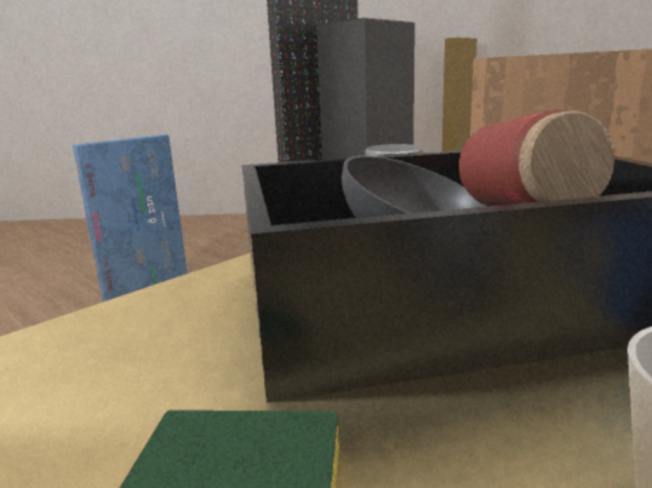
Q1. Tell me which of the sponge near <234, 469> and the jar near <537, 159> sits nearer to the lens. Tell me briefly.
A1. It's the sponge.

Q2. closest to cam between the surface at <564, 188> and the surface at <308, 26>? Tell me briefly.
A2. Closer: the surface at <564, 188>

Q3. From where this photo was taken, how far away is the surface at <372, 308>? Tell me briefly.
A3. The camera is 334 mm from the surface at <372, 308>.

Q4. i need the depth for the surface at <584, 250>
Tell me briefly.
A4. 350 mm, roughly.

Q5. How far off is the surface at <362, 171> from whoever took this picture? Tell me briefly.
A5. It's about 508 mm away.

Q6. Can you see whether the surface at <647, 418> or the surface at <508, 334> is farther from the camera? Tell me briefly.
A6. I'd go with the surface at <508, 334>.

Q7. dist the jar near <537, 159> to the surface at <647, 418>? Tell me briefly.
A7. About 209 mm apart.

